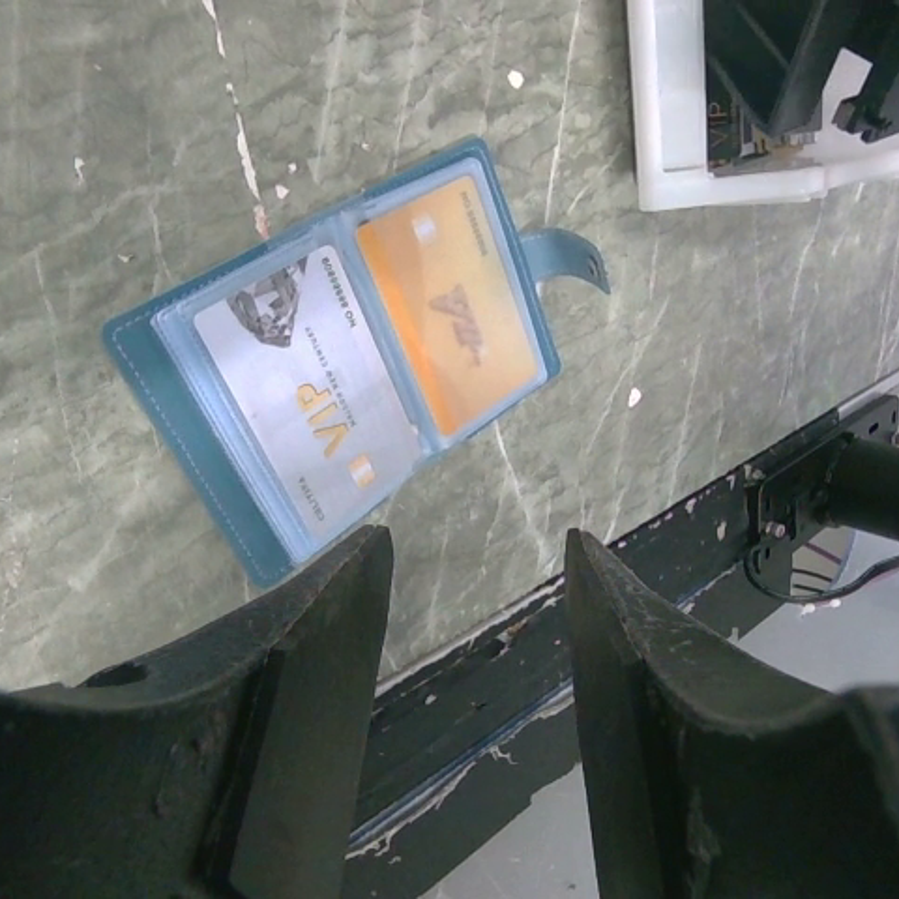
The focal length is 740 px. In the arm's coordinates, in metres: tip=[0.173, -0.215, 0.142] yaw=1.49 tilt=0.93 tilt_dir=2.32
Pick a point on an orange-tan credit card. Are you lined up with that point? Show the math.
Orange-tan credit card: at (429, 251)
Spot straight below the gripper: (267, 449)
Error right in the image ≈ 0.068 m
Error up in the image ≈ 0.063 m
Image right, in the arm's axes = (cos(yaw), sin(yaw)) = (cos(1.49), sin(1.49)) = (0.081, 0.997)
Image up, in the arm's axes = (-sin(yaw), cos(yaw)) = (-0.997, 0.081)
Move = error right · image right + error up · image up = 0.068 · (0.081, 0.997) + 0.063 · (-0.997, 0.081) = (-0.057, 0.073) m
New position = tip + move = (0.173, -0.215) + (-0.057, 0.073) = (0.116, -0.142) m
Length of the move = √((-0.057)² + 0.073²) = 0.093 m
Lined up (within 0.02 m)? 0.093 ≥ 0.02, so no
